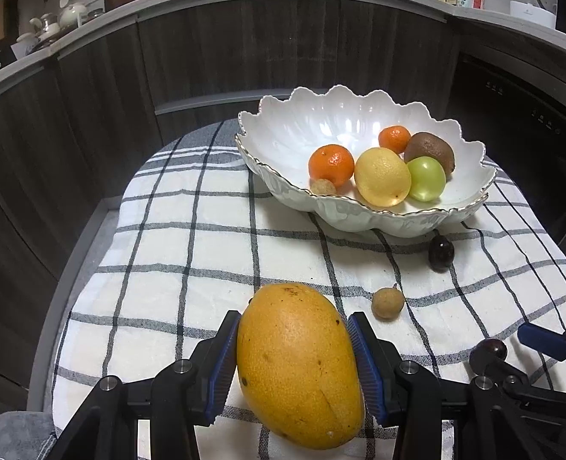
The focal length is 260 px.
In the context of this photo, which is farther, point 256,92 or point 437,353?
point 256,92

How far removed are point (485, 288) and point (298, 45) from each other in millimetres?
757

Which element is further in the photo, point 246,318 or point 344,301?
point 344,301

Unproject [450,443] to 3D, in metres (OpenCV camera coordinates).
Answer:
(0.105, 0.132, 0.097)

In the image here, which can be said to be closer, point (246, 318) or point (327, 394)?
point (327, 394)

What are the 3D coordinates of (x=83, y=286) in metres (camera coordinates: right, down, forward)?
(-0.751, 0.192, 0.754)

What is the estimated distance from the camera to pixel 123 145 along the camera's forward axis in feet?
2.657

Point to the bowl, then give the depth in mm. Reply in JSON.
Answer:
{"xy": [384, 217], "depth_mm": 171}

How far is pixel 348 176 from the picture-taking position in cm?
24.7

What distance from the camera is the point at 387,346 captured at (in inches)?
3.20

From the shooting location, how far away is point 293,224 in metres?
0.244

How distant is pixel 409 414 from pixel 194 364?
6.6 cm

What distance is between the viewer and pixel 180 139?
39.7cm

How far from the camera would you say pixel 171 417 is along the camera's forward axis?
0.050 meters

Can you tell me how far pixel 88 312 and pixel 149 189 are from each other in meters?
0.172

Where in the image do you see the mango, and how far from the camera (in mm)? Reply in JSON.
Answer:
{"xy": [299, 366], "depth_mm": 82}

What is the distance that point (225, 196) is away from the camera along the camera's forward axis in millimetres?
277

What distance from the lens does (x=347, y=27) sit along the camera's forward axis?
582 mm

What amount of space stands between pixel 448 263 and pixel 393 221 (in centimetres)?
7.6
